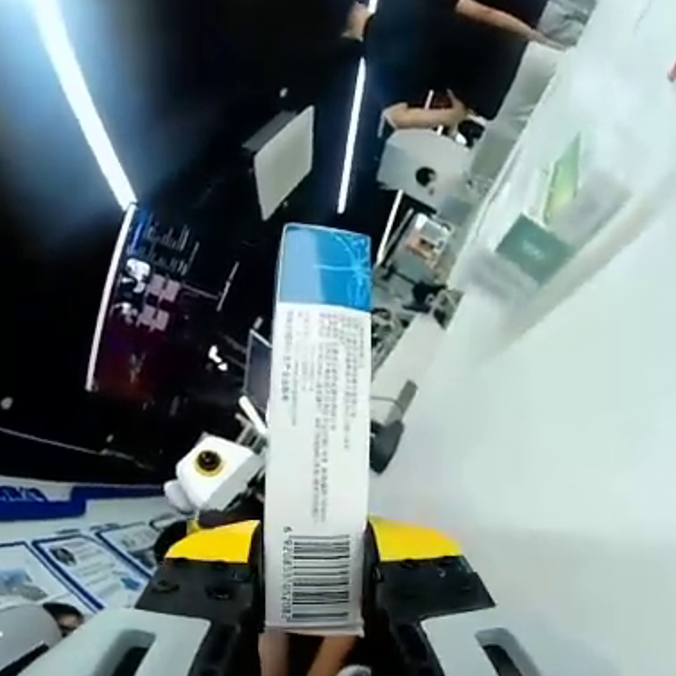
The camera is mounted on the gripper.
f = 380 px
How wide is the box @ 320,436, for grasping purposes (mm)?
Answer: roughly 29 mm
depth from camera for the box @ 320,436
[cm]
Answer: Looks like 10.7 cm.
